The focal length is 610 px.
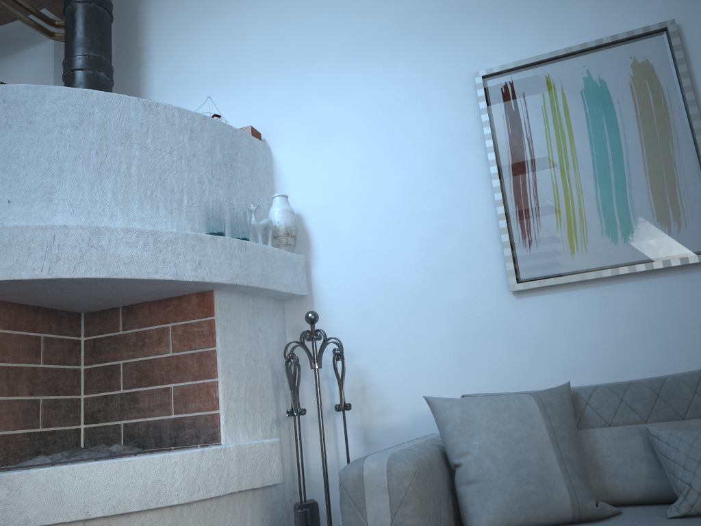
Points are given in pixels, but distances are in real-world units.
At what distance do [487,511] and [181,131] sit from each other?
2218 mm

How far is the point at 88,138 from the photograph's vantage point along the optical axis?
2.75 m

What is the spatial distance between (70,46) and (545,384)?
3.27m

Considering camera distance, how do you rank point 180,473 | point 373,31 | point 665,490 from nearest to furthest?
1. point 665,490
2. point 180,473
3. point 373,31

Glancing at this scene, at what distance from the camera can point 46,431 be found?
2.78m

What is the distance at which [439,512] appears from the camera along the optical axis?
1828 mm

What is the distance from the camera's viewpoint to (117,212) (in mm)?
2723

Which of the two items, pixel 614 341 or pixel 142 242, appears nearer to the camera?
pixel 142 242

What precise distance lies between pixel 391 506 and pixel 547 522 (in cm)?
51

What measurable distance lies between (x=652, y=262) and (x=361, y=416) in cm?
157

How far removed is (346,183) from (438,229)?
0.60m

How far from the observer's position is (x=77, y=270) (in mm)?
2440

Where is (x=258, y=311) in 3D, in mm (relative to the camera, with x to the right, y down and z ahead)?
(-473, 248, 3117)

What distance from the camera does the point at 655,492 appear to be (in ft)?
6.54

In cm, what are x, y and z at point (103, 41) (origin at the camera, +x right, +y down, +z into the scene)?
(-150, -135, 370)

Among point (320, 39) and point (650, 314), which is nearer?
point (650, 314)

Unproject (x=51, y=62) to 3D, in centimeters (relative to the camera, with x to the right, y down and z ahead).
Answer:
(-202, -135, 410)

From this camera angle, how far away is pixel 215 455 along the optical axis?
8.41 feet

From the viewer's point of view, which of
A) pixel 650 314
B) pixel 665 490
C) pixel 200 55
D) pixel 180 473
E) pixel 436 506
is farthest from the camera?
pixel 200 55

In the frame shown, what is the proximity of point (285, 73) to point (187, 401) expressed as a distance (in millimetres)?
2008

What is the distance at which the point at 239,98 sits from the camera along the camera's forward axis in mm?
3745

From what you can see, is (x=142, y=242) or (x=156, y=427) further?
(x=156, y=427)

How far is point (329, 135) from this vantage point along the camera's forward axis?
3.48 m
